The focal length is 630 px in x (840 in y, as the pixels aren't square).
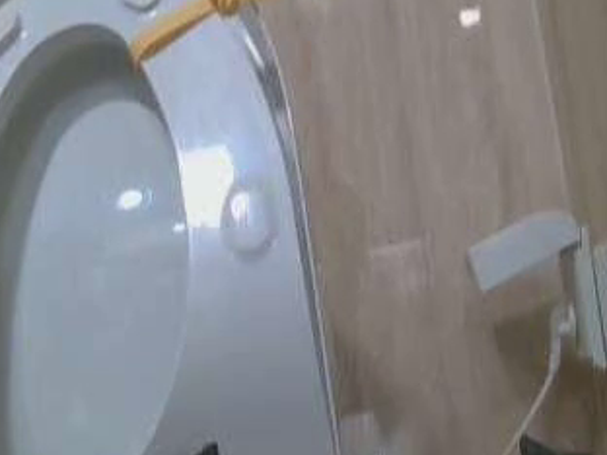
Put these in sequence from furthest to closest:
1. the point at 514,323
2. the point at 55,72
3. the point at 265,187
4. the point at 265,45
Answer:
the point at 514,323 → the point at 55,72 → the point at 265,45 → the point at 265,187

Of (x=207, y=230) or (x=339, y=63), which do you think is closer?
(x=207, y=230)

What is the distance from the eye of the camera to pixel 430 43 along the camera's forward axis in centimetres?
77.6

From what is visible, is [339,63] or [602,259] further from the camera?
[339,63]

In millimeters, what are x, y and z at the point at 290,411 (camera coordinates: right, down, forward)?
(-7, 85, 385)

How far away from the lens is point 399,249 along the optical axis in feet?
2.468

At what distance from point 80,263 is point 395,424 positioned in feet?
1.274

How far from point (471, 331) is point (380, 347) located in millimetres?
109

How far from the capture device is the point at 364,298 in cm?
75.3

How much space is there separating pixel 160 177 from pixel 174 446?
0.186 meters

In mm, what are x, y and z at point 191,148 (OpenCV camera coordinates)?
(-81, -43, 469)

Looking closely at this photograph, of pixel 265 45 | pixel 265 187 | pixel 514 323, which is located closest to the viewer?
pixel 265 187

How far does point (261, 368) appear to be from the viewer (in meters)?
0.392

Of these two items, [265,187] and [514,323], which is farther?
[514,323]

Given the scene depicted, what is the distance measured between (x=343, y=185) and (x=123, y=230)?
32.1 centimetres

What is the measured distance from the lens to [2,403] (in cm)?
49.7

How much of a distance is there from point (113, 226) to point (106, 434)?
12.9 cm

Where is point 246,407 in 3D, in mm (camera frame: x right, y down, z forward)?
(-35, 84, 390)

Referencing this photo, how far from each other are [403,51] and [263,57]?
33.9 centimetres

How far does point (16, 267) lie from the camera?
53.7 cm

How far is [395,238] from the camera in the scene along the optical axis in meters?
0.755

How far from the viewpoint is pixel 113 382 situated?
484 millimetres

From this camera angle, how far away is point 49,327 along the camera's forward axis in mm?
515
